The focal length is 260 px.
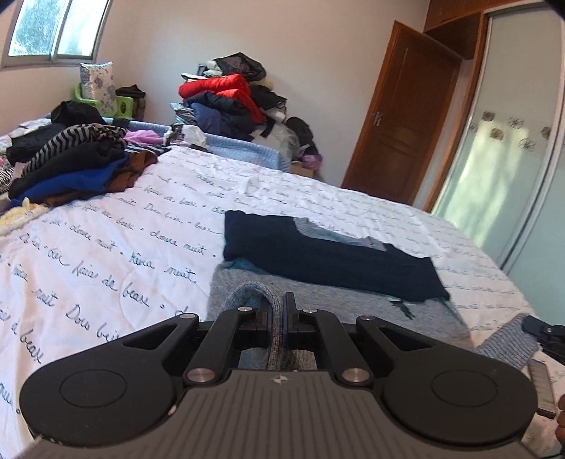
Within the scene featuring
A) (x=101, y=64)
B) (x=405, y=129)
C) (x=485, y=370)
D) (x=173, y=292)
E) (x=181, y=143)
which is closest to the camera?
(x=485, y=370)

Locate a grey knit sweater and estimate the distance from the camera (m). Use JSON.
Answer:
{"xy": [338, 300], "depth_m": 0.366}

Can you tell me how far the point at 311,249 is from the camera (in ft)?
1.461

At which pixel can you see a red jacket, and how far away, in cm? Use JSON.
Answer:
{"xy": [219, 91], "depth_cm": 172.5}

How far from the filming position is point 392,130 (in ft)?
8.205

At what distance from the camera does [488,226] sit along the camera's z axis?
1.123 meters

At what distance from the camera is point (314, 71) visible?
224.9 centimetres

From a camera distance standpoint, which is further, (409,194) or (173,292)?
(409,194)

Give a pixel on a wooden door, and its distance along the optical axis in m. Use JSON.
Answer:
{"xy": [395, 116], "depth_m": 2.429}

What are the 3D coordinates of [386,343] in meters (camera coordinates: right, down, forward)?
(0.033, 0.036, 0.073)

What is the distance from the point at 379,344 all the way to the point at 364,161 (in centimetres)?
282.5

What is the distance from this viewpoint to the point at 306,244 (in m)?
0.456

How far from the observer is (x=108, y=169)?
1.486 ft

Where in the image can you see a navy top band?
[328,254]

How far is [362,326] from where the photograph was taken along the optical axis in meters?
0.087

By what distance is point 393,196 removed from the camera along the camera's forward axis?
2857mm

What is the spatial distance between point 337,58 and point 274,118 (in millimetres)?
984

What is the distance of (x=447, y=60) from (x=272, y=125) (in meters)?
2.218

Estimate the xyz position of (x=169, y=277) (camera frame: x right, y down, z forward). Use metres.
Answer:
(-0.146, 0.061, 0.316)

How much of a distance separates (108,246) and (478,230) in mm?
1619

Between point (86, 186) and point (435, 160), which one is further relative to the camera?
point (435, 160)

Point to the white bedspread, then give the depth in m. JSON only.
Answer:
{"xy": [105, 247], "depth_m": 0.318}
